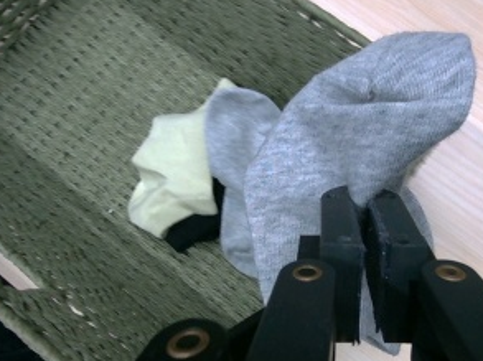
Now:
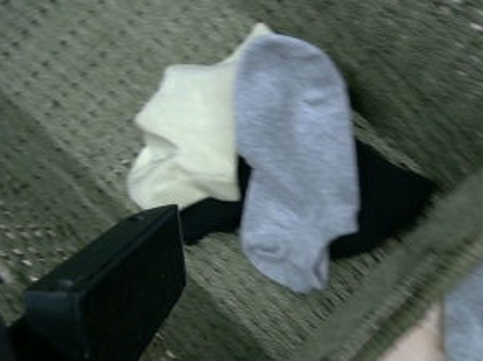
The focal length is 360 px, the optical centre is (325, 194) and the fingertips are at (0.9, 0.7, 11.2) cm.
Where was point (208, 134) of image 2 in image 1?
[189, 164]
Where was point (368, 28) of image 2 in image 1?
[306, 75]
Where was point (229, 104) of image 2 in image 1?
[203, 140]
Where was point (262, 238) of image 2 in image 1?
[238, 241]
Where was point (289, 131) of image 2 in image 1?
[248, 155]
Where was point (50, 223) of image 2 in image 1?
[66, 249]
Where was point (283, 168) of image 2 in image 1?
[246, 183]
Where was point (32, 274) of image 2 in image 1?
[58, 284]
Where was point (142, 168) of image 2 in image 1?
[139, 197]
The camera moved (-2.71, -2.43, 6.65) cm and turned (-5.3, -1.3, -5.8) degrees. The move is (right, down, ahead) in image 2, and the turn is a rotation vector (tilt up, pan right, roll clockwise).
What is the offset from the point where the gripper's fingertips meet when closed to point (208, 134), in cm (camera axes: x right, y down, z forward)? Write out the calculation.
Match in image 1: (189, 164)
Lens distortion: small
With the camera's turn undone = (189, 164) rotated by (5.3, 1.3, 5.8) degrees = (202, 117)
Parallax in y = 117 - 134 = -17 px
Pixels from centre = 117 - 194 = -77 px
Depth = (focal length * move down - pixels from centre * move ahead) / parallax = (360 * (-2.43) - (-77) * 6.65) / (-17) = (-874.8 - (-512.05)) / (-17) = -362.75 / (-17) = 21.3 cm
Right of the camera = (x - centre x) * depth / focal length = (208 - 325) * 21.3 / 360 = -6.9 cm
Down from the camera = (y - centre y) * depth / focal length = (134 - 194) * 21.3 / 360 = -3.5 cm
Offset = (right, down, depth) - fingertips = (-6.9, -3.5, 21.3) - (0.9, 0.7, 11.2) = (-7.8, -4.2, 10.1) cm
Between the fingers? no
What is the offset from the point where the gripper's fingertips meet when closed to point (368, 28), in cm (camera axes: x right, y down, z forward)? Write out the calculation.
Match in image 1: (306, 75)
Lens distortion: small
With the camera's turn undone = (306, 75) rotated by (5.3, 1.3, 5.8) degrees = (328, 36)
Parallax in x = 328 - 368 = -40 px
Pixels from centre = 328 - 325 = 3 px
Depth = (focal length * move right - pixels from centre * move ahead) / parallax = (360 * (-2.71) - 3 * 6.65) / (-40) = (-975.6 - 19.95) / (-40) = -995.55 / (-40) = 24.9 cm
Right of the camera = (x - centre x) * depth / focal length = (368 - 325) * 24.9 / 360 = 3.0 cm
Down from the camera = (y - centre y) * depth / focal length = (28 - 194) * 24.9 / 360 = -11.5 cm
Offset = (right, down, depth) - fingertips = (3.0, -11.5, 24.9) - (0.9, 0.7, 11.2) = (2.1, -12.2, 13.7) cm
Between the fingers? no
